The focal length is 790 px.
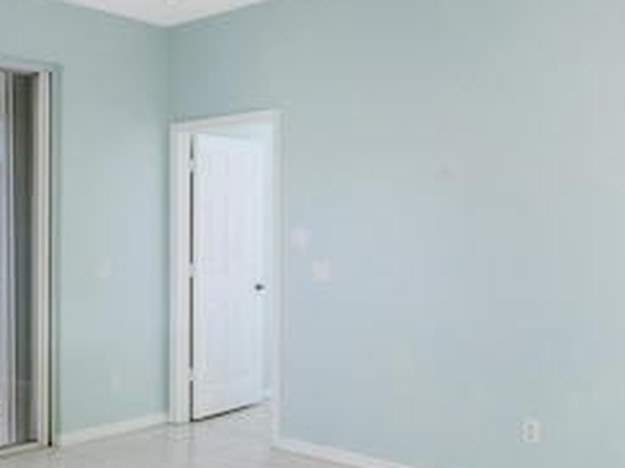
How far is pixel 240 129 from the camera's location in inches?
240

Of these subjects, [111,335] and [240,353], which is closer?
[111,335]

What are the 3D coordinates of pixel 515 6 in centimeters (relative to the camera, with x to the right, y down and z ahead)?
(96, -113, 424)

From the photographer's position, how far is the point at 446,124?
4.45m

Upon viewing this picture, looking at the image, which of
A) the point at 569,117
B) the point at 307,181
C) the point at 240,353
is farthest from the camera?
the point at 240,353

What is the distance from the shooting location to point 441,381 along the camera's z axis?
174 inches

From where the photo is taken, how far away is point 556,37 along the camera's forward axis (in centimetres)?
414

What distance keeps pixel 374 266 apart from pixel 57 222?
1.96 metres

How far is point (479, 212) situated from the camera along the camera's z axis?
14.2 ft

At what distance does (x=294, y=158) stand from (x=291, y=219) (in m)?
0.38

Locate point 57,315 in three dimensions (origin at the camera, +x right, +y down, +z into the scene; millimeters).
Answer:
(-1614, 515, 4784)

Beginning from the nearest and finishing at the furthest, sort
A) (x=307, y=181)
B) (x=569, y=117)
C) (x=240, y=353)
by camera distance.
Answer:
(x=569, y=117) < (x=307, y=181) < (x=240, y=353)

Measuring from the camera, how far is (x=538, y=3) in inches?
164

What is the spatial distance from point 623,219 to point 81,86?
10.3ft

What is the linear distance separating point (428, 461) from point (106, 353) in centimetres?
211

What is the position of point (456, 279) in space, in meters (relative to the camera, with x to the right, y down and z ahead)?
(0.72, 0.24, 4.40)

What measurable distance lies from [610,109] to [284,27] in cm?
197

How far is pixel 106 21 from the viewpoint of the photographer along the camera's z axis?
16.8 ft

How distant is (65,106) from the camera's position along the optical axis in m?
4.82

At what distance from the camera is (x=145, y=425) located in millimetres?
5347

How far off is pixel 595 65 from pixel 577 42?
0.14m

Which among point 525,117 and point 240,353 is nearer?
point 525,117
